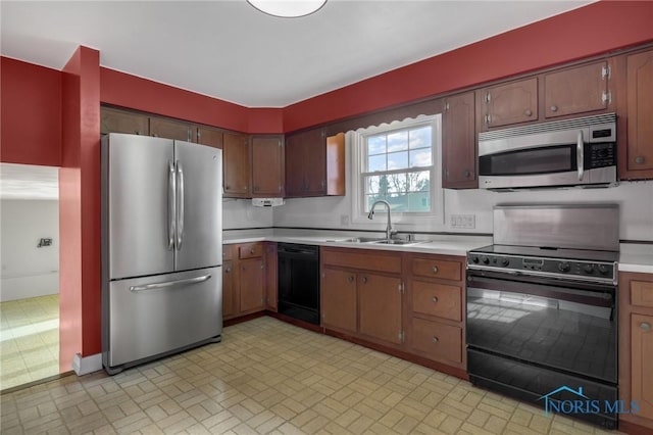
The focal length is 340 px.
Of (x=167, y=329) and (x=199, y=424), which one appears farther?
(x=167, y=329)

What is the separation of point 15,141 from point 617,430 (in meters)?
4.67

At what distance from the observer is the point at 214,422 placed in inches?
80.5

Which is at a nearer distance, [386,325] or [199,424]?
[199,424]

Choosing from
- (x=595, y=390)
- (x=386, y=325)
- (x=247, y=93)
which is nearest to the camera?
(x=595, y=390)

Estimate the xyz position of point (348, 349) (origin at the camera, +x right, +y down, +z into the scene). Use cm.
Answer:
(20, 120, 312)

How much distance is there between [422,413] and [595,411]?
956mm

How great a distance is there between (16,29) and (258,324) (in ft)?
10.7

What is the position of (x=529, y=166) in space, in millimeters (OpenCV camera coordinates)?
(1415, -353, 2391)

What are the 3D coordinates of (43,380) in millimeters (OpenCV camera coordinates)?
(-2122, 1220, 2564)

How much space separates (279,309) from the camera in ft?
13.0

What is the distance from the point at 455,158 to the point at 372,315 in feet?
4.95

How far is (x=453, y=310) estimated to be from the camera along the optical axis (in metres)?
2.53

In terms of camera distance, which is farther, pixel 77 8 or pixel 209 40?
pixel 209 40

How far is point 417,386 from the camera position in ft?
8.00

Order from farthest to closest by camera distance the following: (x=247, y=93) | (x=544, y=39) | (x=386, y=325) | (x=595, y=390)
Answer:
(x=247, y=93), (x=386, y=325), (x=544, y=39), (x=595, y=390)

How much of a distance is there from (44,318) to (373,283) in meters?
4.20

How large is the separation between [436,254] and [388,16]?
5.66 ft

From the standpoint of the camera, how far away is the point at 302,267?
3654mm

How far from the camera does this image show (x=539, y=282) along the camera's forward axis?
2127 mm

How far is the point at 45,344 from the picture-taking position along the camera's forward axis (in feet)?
11.0

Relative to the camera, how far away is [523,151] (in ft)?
7.89

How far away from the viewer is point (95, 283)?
273 cm
